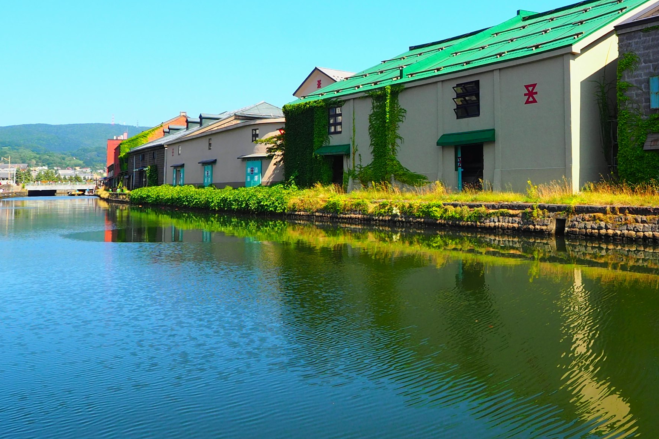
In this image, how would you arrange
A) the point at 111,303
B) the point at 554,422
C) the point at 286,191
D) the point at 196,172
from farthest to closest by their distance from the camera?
the point at 196,172
the point at 286,191
the point at 111,303
the point at 554,422

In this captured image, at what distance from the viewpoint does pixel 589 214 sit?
18.3 metres

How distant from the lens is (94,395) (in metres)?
7.02

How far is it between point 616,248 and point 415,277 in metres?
6.60

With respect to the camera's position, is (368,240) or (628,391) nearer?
(628,391)

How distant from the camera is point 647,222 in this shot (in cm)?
1641

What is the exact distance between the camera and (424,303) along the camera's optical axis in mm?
10525

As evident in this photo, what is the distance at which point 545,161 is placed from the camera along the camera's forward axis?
76.7 feet

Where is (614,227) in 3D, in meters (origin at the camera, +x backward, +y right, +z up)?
(-17.46, 7.85, -0.28)

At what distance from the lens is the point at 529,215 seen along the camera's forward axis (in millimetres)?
20177

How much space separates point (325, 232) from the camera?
26084 millimetres

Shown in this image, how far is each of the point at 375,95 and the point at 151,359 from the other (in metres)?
26.4

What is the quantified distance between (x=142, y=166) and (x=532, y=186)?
5724 cm

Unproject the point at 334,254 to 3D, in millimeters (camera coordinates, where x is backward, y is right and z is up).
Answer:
(-18086, 255, -857)

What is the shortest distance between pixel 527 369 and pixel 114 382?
4098mm

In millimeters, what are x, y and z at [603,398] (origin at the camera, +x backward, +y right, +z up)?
(-5825, 2454, -1607)

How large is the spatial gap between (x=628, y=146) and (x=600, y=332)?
15.3 meters

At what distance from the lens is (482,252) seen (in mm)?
16825

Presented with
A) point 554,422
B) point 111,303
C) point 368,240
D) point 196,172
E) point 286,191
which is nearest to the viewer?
point 554,422

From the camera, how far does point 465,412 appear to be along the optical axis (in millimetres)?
5775

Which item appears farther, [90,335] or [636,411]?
[90,335]

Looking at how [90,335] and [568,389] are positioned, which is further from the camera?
[90,335]

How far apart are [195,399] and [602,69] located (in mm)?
20757
